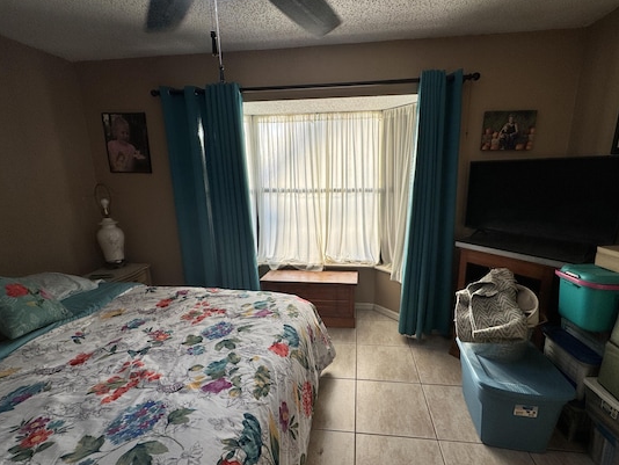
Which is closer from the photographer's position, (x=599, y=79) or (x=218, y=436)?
(x=218, y=436)

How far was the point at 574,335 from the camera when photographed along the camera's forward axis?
1484mm

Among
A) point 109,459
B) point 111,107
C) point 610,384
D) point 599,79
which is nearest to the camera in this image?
point 109,459

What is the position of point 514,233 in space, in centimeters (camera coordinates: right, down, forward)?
(150, 1, 198)

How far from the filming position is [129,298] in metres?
1.86

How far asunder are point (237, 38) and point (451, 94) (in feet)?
5.51

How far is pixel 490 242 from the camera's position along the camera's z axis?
1.97 meters

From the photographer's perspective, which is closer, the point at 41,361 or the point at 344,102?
the point at 41,361

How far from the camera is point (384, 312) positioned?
2.81m

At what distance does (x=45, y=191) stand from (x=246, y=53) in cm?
197

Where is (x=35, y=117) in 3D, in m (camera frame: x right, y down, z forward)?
(-2.11, -0.88, 2.35)

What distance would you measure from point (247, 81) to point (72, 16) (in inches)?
44.5

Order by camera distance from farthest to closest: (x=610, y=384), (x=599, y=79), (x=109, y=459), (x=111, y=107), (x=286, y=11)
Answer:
(x=111, y=107), (x=599, y=79), (x=286, y=11), (x=610, y=384), (x=109, y=459)

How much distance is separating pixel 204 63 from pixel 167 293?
195 cm

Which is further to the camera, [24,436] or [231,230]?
[231,230]

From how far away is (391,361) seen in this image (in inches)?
83.4

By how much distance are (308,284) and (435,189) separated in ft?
4.43

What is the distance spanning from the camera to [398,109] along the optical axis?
2.52m

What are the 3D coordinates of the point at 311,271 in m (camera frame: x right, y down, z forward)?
(0.03, 0.41, 2.85)

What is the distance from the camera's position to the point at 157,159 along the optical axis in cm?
273

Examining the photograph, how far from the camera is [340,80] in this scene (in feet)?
7.70

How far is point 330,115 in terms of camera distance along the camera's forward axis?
2.70 metres

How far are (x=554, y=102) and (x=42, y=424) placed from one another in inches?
130
